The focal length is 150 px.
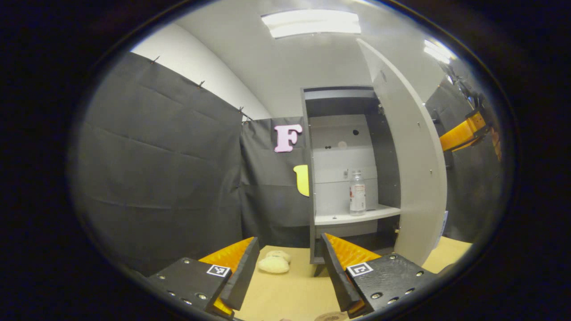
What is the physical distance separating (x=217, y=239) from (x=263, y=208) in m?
0.51

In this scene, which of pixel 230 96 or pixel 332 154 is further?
pixel 230 96

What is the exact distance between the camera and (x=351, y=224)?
0.69 meters

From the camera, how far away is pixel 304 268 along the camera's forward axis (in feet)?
1.80

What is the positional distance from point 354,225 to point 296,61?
8.474 feet

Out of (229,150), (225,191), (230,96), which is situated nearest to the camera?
(225,191)

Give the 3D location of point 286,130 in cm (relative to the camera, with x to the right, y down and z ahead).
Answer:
(0.7, -38.9, 150.1)

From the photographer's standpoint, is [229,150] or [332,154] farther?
[229,150]

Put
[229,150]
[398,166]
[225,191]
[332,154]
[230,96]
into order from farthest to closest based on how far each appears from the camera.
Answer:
[230,96] → [229,150] → [225,191] → [332,154] → [398,166]

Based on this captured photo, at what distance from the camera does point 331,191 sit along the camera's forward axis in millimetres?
767

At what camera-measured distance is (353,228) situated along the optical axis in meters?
0.68

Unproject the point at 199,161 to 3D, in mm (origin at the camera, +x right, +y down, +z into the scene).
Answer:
(-632, -8, 910)

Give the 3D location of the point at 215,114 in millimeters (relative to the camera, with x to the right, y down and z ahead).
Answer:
(-645, -502, 1139)

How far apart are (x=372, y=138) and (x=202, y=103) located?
4.337ft

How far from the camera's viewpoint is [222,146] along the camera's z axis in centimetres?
118.3

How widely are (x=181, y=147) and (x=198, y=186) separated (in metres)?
0.33

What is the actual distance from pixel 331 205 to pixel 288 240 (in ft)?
2.10

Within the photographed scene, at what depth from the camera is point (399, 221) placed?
391 mm

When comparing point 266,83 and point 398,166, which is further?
point 266,83

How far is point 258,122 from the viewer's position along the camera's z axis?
1590 mm

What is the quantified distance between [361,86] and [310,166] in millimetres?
539

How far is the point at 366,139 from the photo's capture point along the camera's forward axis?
0.78m

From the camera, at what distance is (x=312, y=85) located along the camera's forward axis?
2.45 meters
